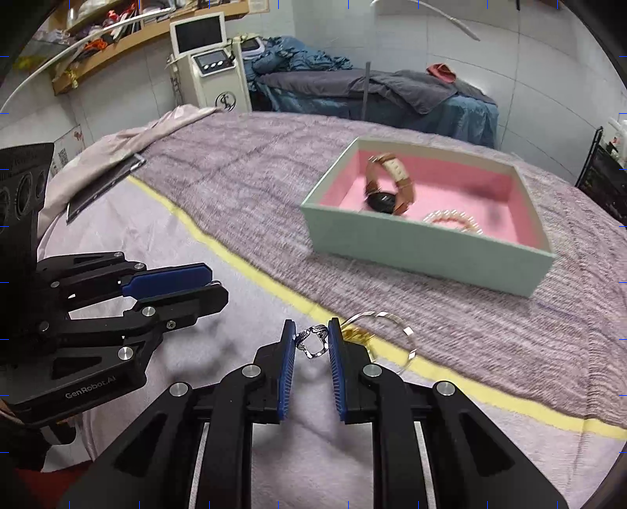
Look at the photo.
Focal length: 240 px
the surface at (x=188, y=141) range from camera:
44.8 centimeters
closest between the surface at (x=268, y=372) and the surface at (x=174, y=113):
The surface at (x=268, y=372)
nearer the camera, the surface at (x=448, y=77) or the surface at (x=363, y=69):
The surface at (x=448, y=77)
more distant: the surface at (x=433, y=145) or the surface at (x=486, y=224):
The surface at (x=433, y=145)
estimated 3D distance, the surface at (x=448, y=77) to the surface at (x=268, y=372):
99.9 centimeters
